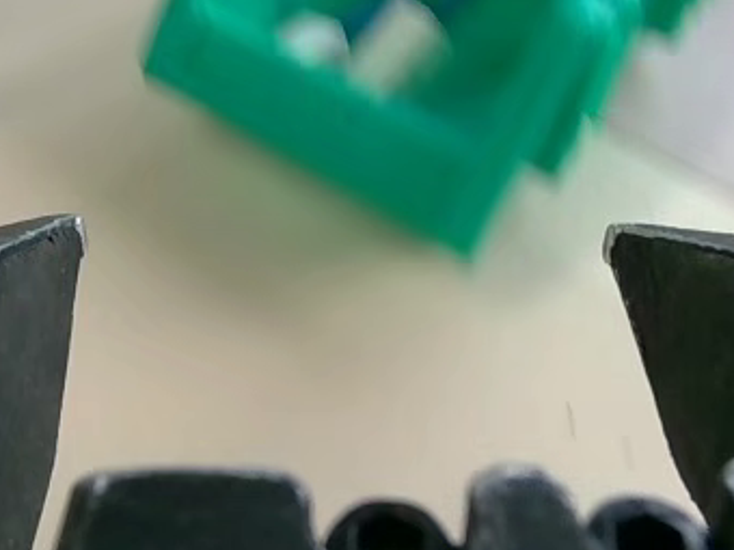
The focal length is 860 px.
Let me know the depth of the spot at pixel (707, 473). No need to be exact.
87 millimeters
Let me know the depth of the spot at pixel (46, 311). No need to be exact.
87 millimeters
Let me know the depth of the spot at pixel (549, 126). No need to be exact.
233 millimeters
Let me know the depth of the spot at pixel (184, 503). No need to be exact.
54 millimeters
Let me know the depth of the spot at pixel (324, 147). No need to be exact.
239 millimeters
